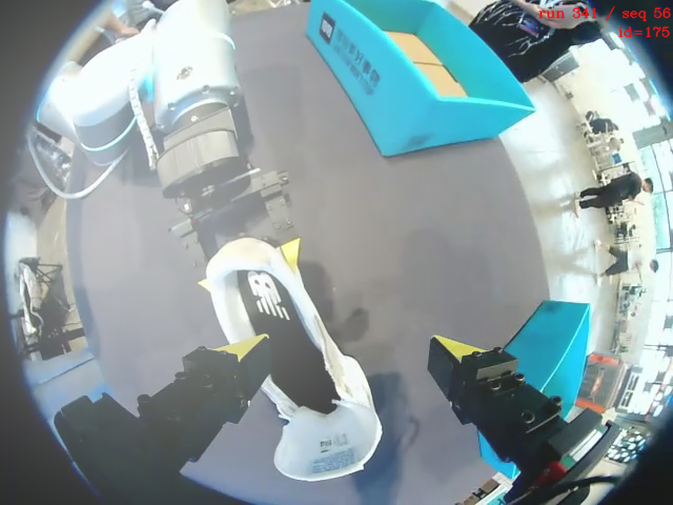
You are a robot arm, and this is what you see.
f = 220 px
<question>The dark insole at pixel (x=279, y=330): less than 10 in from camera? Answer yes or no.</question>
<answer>Yes.</answer>
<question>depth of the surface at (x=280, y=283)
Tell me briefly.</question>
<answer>The camera depth at the surface at (x=280, y=283) is 8.3 in.</answer>
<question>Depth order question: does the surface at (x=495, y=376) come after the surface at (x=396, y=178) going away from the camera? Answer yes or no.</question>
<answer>No.</answer>
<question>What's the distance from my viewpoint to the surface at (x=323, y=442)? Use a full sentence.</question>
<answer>The range from the camera to the surface at (x=323, y=442) is 5.2 in.</answer>
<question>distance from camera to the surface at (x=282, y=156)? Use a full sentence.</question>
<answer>The image puts the surface at (x=282, y=156) at a depth of 10.3 in.</answer>
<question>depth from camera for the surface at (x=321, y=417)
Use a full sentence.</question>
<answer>The surface at (x=321, y=417) lies at roughly 6.9 in from the camera.</answer>
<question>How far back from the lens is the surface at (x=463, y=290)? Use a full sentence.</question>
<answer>From where the picture was taken, the surface at (x=463, y=290) is about 12.6 in away.</answer>
